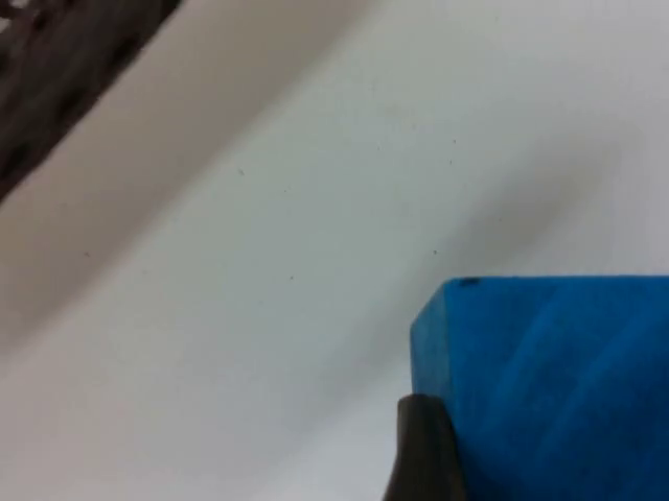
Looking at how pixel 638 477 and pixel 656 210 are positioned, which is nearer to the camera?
pixel 638 477

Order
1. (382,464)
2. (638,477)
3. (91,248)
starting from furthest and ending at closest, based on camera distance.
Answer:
(91,248) → (382,464) → (638,477)

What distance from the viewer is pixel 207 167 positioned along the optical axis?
340 mm

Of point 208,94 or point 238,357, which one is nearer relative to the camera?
point 238,357

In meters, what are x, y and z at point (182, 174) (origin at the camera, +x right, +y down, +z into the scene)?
(-0.080, -0.050, 0.339)

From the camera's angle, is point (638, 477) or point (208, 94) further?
point (208, 94)

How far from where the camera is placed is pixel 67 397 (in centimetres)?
31.5

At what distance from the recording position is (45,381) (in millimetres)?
317

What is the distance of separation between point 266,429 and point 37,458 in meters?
0.11

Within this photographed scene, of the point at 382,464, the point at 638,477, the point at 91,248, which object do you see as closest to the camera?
the point at 638,477

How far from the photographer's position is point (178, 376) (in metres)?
0.32

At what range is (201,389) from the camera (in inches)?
12.34

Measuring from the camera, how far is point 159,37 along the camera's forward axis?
1.170 ft

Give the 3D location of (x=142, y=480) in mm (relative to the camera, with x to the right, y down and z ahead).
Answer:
(-90, 101, 305)

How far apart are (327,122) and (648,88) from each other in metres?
0.17

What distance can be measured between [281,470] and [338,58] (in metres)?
0.22

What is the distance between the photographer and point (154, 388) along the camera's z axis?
315 millimetres

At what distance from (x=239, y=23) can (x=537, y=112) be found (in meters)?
0.17

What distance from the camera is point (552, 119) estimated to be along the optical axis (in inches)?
13.29

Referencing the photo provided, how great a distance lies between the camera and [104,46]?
28.8 cm

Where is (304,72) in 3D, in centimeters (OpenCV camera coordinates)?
(-1.6, -10.8, 34.9)

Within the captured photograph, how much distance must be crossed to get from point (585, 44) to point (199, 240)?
0.760 feet

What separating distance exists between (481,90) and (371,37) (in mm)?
67
